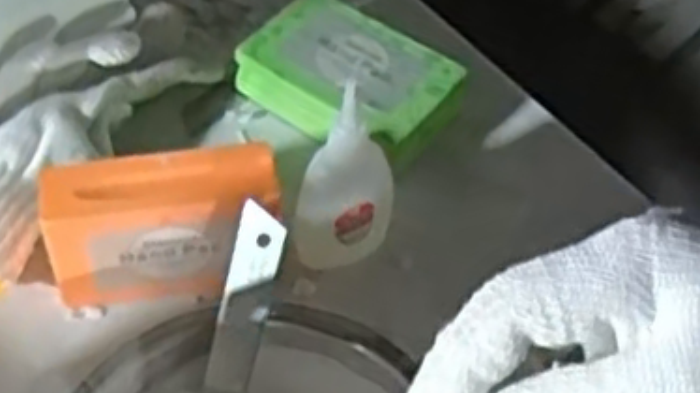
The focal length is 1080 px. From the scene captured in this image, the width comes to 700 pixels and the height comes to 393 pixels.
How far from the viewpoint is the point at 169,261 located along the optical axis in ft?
1.42

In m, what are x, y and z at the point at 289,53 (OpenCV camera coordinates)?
(-0.028, -0.066, 0.502)

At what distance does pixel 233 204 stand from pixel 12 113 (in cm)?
12.2

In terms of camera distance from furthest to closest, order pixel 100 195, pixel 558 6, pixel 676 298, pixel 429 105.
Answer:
pixel 558 6 > pixel 429 105 > pixel 100 195 > pixel 676 298

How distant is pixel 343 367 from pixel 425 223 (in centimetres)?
10.2

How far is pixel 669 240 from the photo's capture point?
0.30 meters

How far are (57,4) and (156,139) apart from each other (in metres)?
0.08

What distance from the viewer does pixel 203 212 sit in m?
0.42

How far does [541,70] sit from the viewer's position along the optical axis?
1.74 metres

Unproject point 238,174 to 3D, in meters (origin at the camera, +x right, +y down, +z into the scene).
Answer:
(-0.044, -0.008, 0.423)

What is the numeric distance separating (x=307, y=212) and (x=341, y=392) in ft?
0.25

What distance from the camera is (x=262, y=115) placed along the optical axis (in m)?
0.52

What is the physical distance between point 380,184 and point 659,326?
16.3 cm

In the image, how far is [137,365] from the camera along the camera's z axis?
1.297 feet

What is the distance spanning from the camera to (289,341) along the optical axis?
1.353 feet

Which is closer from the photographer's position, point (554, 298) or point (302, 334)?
point (554, 298)

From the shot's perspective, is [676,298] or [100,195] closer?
[676,298]

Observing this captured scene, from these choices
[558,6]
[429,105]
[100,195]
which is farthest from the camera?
[558,6]

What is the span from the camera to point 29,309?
44.6 cm

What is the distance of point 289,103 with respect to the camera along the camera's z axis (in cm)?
50.5

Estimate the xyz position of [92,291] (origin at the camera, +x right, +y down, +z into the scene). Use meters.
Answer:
(-0.106, 0.039, 0.439)

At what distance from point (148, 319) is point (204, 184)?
71 millimetres

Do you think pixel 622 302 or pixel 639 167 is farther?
pixel 639 167
